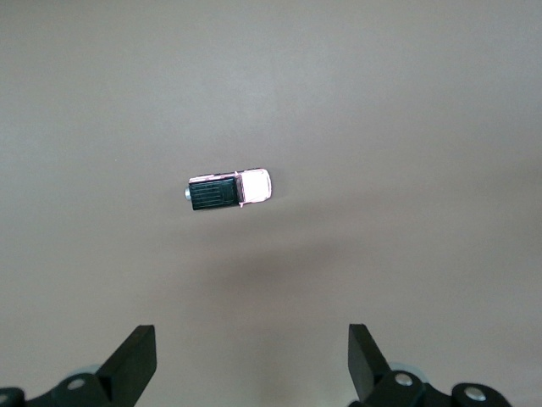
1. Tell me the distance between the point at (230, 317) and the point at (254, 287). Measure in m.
0.071 metres
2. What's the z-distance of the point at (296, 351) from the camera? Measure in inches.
23.2 inches
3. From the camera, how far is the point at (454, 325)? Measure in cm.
58.6 centimetres
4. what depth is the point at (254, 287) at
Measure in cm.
56.4 centimetres
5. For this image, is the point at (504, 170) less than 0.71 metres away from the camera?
yes
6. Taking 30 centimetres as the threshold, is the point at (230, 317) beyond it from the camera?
yes
